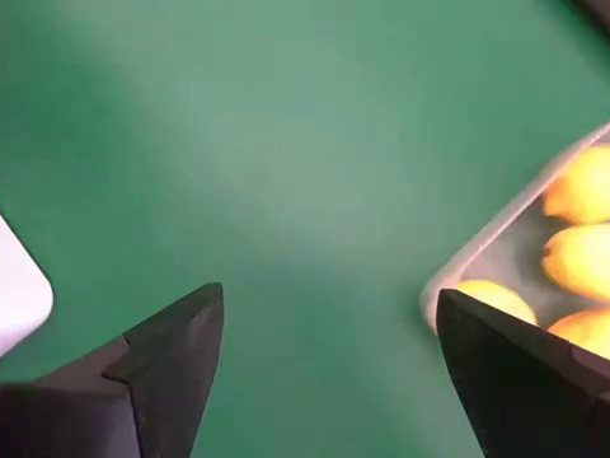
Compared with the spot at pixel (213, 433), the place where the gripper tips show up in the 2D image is higher.
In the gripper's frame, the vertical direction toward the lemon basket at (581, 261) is down.
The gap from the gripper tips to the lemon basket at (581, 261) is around 22 centimeters.
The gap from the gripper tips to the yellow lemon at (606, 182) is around 23 centimeters.
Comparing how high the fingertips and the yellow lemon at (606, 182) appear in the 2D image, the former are lower.
